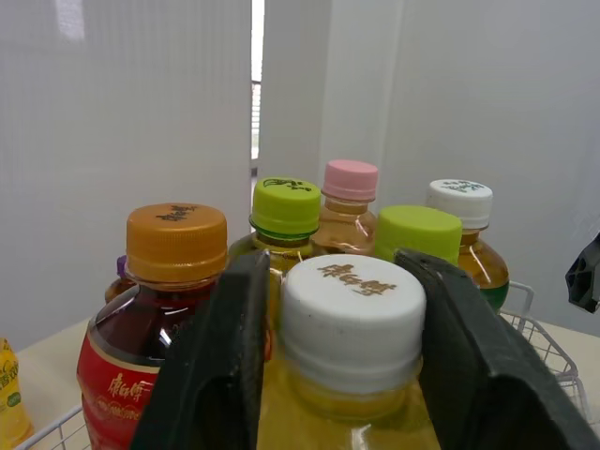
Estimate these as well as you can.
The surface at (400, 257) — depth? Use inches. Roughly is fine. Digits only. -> 4
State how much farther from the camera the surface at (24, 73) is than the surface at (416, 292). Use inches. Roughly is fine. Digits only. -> 17
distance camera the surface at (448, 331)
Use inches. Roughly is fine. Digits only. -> 3
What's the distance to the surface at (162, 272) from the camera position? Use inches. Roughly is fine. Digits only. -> 5
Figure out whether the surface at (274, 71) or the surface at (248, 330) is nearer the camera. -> surface at (248, 330)
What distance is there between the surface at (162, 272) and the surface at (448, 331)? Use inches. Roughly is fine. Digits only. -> 3
